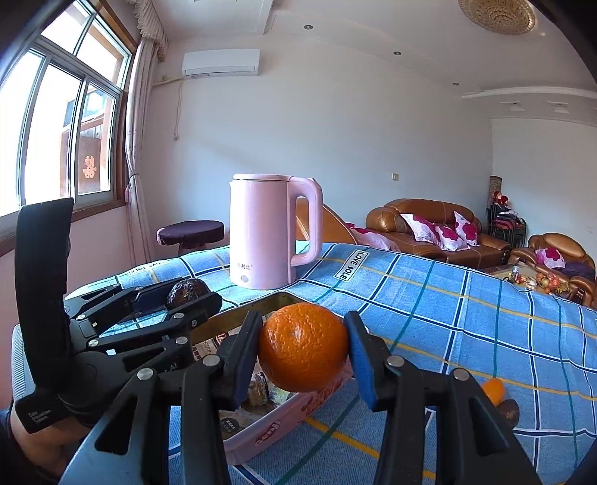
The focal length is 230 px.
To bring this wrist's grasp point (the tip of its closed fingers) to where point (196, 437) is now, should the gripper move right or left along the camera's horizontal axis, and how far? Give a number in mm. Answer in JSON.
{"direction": "left", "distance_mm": 28}

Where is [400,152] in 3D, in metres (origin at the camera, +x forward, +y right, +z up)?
(2.480, 1.249, 1.316)

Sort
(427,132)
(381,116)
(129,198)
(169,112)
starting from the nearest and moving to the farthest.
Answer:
(129,198) → (169,112) → (381,116) → (427,132)

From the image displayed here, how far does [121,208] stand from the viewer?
1.495m

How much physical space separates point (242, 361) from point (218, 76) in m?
2.634

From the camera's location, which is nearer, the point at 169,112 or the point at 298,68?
the point at 169,112

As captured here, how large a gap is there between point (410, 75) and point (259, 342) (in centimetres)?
363.4

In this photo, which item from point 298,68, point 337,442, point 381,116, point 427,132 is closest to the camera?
point 337,442

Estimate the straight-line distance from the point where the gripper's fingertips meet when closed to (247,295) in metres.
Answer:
0.290

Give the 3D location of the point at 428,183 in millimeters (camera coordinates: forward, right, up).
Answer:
(2696, 1759, 1014)

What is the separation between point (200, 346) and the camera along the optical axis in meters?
0.248

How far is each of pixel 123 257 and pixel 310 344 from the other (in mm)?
2173

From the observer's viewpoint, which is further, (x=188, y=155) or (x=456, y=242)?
(x=456, y=242)

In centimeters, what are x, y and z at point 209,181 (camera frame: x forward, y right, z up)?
(207.0, -91.5, 75.2)

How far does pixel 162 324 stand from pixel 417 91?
11.830 feet

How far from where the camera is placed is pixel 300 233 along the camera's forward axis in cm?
121.3

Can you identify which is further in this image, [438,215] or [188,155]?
[438,215]

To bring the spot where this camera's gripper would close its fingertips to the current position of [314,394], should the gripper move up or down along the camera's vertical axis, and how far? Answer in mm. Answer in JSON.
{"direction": "down", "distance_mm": 82}

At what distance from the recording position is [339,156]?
232.3 cm

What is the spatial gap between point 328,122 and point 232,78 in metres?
1.157

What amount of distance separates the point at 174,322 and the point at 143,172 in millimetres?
2458

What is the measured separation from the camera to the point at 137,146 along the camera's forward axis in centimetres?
147.5

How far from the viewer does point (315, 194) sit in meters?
0.391

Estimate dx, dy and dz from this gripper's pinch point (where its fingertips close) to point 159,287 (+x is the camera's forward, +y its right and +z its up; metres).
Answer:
(0.037, -0.121, 0.011)

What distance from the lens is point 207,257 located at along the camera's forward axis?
49.8 cm

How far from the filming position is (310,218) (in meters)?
0.410

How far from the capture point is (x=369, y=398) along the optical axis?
65mm
